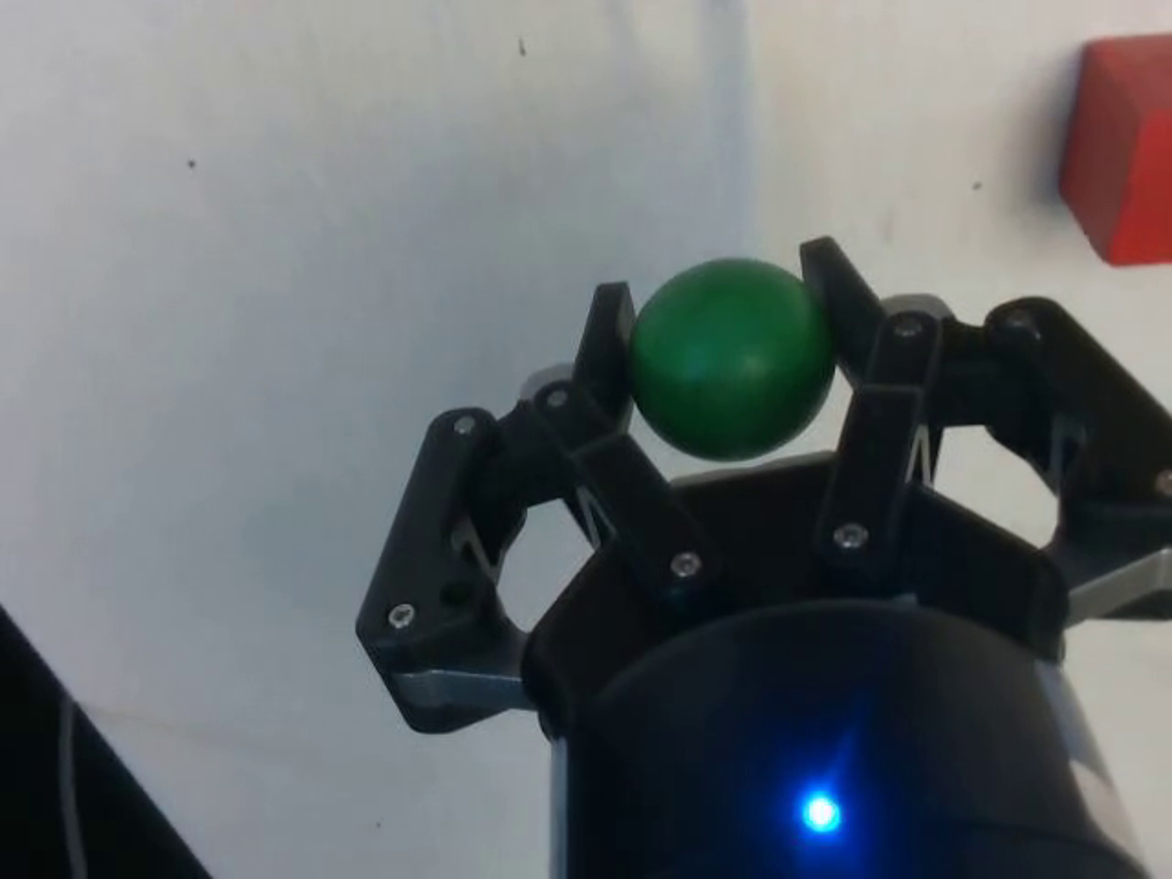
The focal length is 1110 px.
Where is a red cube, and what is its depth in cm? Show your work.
Pixel: (1117, 165)
Edges: (1116, 39), (1116, 264)
Apparent size = 264 - 39 = 225 px
Actual size ≈ 6.6 cm
Distance = focal length · actual size / apparent size = 1110 · 6.6 / 225 = 32.6 cm
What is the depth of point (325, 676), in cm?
54.8
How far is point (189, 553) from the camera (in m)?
0.491
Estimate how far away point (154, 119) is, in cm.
35.4
